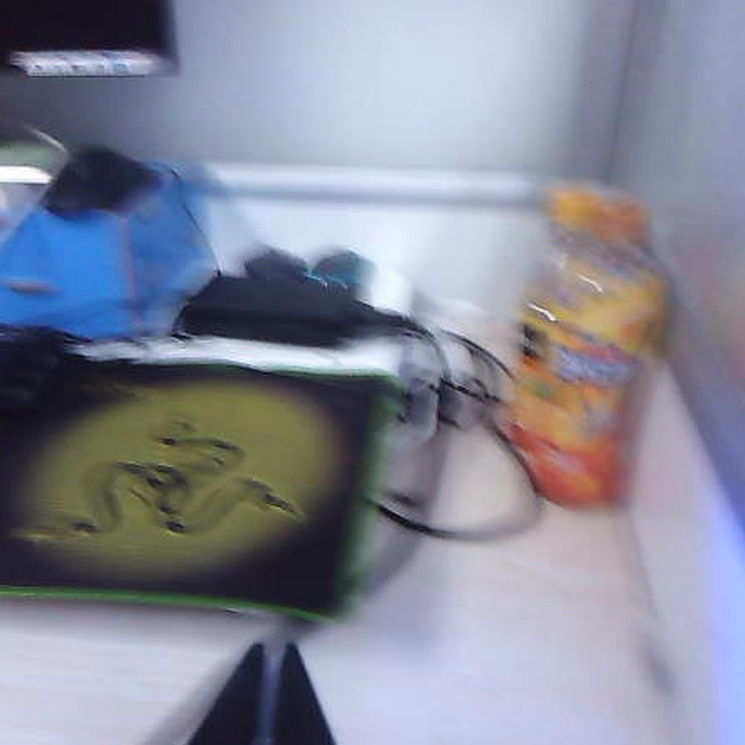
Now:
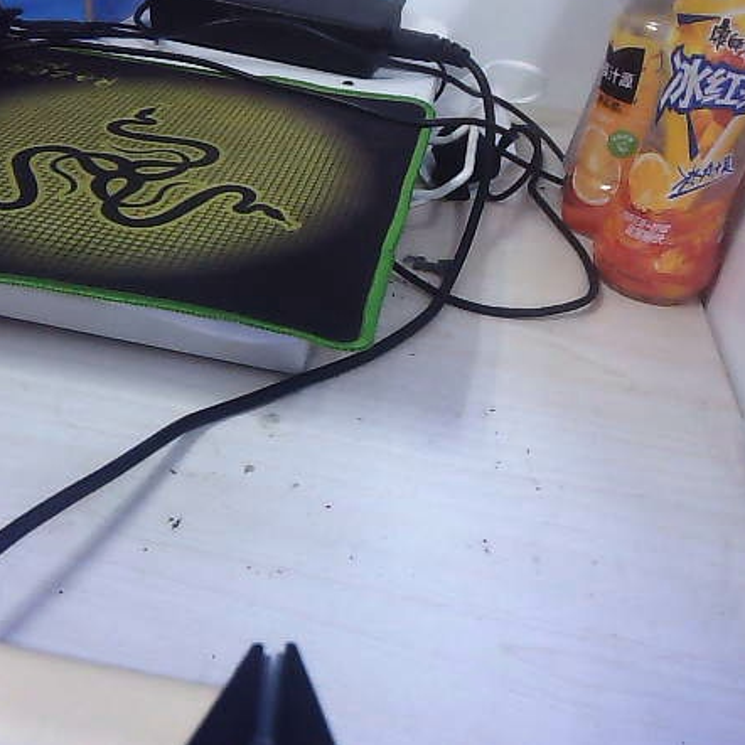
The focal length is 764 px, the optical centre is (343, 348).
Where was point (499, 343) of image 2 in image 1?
[464, 564]
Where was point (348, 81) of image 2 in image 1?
[335, 359]
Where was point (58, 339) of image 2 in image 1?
[138, 611]
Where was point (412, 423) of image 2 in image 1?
[401, 651]
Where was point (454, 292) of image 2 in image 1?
[429, 524]
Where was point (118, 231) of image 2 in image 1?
[182, 542]
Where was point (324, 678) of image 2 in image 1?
out of view
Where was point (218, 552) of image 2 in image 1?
out of view
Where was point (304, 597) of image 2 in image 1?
out of view
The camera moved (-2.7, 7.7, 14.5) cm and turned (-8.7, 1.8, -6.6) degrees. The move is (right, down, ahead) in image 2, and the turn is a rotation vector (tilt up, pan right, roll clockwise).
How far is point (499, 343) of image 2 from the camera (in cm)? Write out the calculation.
Same point in image 1: (464, 564)
Lens distortion: small
Corrected for the turn = (464, 564) rotated by (8.7, -1.8, 6.6) degrees = (418, 453)
Shift in y = 453 - 343 = 110 px
Pixels from centre = 453 - 348 = 105 px
Depth = (focal length * move down - pixels from centre * move ahead) / shift = (764 * 7.7 - 105 * 14.5) / 110 = (5882.8 - 1522.5) / 110 = 4360.3 / 110 = 39.6 cm
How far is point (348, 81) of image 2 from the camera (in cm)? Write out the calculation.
Same point in image 1: (335, 359)
Lens distortion: small
Corrected for the turn = (335, 359) rotated by (8.7, -1.8, 6.6) degrees = (316, 240)
Shift in y = 240 - 81 = 159 px
Pixels from centre = 240 - 348 = -108 px
Depth = (focal length * move down - pixels from centre * move ahead) / shift = (764 * 7.7 - (-108) * 14.5) / 159 = (5882.8 - (-1566)) / 159 = 7448.8 / 159 = 46.8 cm
